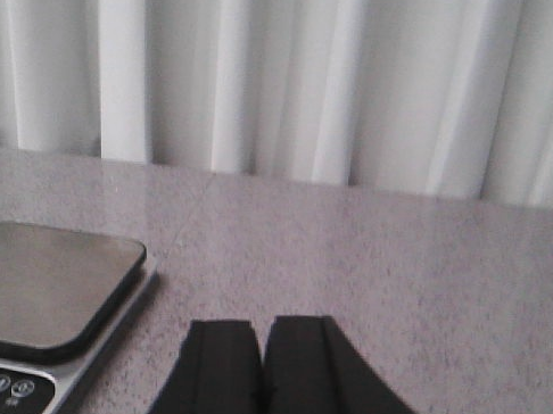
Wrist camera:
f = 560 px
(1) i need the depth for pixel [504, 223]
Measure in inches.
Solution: 24.9 in
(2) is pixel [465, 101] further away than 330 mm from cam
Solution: Yep
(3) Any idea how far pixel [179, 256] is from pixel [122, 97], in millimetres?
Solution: 283 mm
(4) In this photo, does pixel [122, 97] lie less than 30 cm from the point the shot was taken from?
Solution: Nope
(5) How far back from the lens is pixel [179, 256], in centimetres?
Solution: 50.2 cm
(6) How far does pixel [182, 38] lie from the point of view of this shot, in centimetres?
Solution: 68.3 cm
